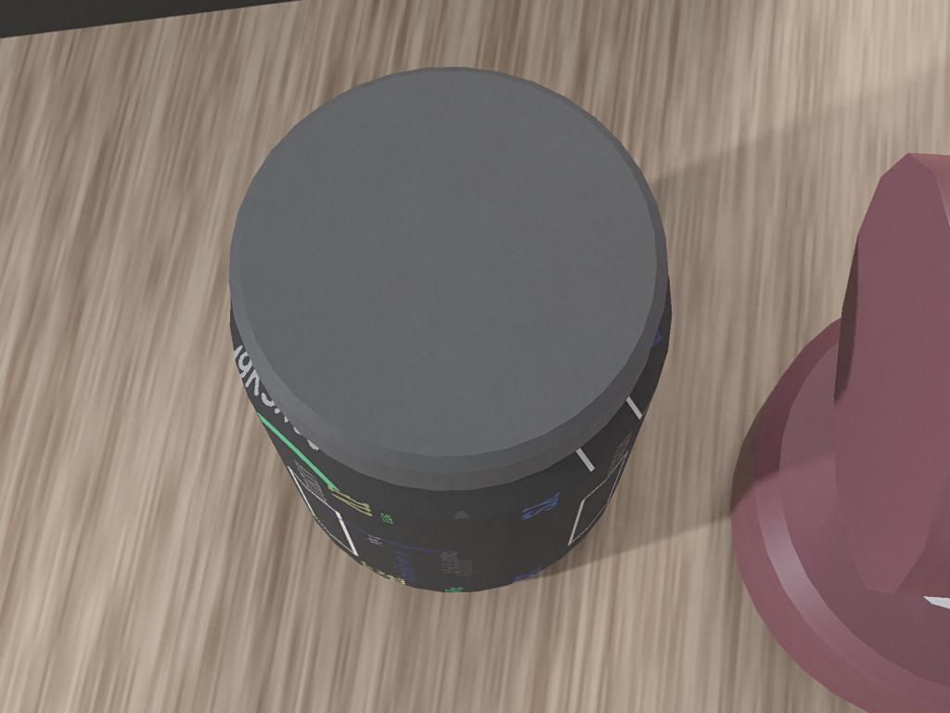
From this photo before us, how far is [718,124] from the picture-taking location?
32.6 centimetres

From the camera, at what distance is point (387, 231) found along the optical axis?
0.212 meters

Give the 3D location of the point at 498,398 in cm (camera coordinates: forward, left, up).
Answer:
(20.3, -0.3, -0.6)

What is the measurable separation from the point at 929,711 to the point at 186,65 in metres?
0.218

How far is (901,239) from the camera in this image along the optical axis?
0.664 feet

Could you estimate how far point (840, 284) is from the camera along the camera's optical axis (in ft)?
1.027

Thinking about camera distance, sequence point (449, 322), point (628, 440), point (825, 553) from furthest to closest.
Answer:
point (825, 553), point (628, 440), point (449, 322)

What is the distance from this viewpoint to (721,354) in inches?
12.12

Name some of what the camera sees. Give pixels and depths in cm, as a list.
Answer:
- jar [451,321]: 20.7 cm

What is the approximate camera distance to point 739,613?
28.9cm

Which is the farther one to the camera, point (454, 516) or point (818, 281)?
point (818, 281)

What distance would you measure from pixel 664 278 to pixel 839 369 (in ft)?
0.142

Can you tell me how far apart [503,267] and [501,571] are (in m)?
0.080

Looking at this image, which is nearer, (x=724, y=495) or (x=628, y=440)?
(x=628, y=440)

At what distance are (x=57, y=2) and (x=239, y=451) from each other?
0.116 meters

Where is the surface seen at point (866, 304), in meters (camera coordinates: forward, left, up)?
(0.220, -0.062, 0.008)

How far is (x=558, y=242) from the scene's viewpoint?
0.692 feet

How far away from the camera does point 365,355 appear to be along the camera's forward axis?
0.674ft
